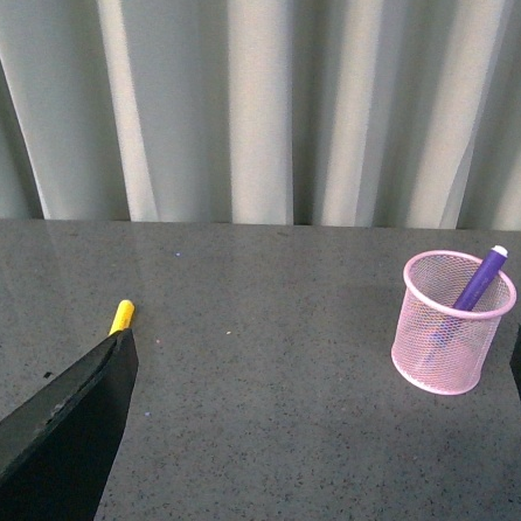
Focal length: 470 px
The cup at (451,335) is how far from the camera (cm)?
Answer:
36.9 centimeters
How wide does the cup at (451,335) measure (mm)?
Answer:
77 millimeters
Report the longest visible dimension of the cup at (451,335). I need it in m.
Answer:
0.127 meters
